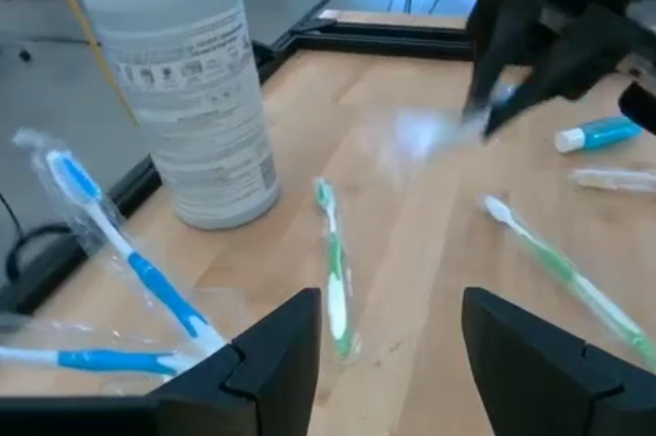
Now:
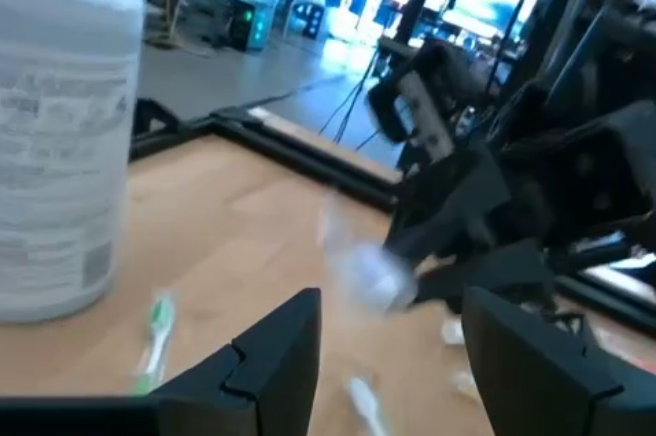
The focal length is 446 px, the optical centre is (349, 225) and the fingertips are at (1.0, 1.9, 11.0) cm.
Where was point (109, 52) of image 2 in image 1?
[225, 6]
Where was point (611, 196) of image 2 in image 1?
out of view
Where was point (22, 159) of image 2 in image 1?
[203, 108]
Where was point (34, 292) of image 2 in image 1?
[239, 201]
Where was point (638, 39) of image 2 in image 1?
out of view
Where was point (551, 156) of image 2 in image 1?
out of view
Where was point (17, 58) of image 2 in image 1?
[174, 35]
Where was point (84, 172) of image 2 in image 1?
[239, 104]
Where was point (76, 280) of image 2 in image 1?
[261, 185]
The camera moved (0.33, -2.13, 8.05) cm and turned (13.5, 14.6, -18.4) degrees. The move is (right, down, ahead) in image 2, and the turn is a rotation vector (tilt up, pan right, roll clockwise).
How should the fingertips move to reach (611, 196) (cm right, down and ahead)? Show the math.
Same point in image 1: out of view, so can't triangulate
Depth ≈ 19.4 cm
Right of the camera = (x - centre x) × depth / focal length = (611 - 349) × 19.4 / 446 = 11.4 cm
Down from the camera = (y - centre y) × depth / focal length = (196 - 225) × 19.4 / 446 = -1.3 cm
From the fingertips = (right, down, depth) - fingertips = (11.4, -1.3, 19.4) - (1.0, 1.9, 11.0) = (10.4, -3.2, 8.4) cm
Between the fingers? no
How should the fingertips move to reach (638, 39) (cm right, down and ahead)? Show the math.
Same point in image 1: out of view, so can't triangulate
Depth ≈ 22.0 cm
Right of the camera ≈ 14.5 cm
Down from the camera ≈ -9.3 cm
From the fingertips = (right, down, depth) - fingertips = (14.5, -9.3, 22.0) - (1.0, 1.9, 11.0) = (13.5, -11.2, 11.0) cm
Between the fingers? no
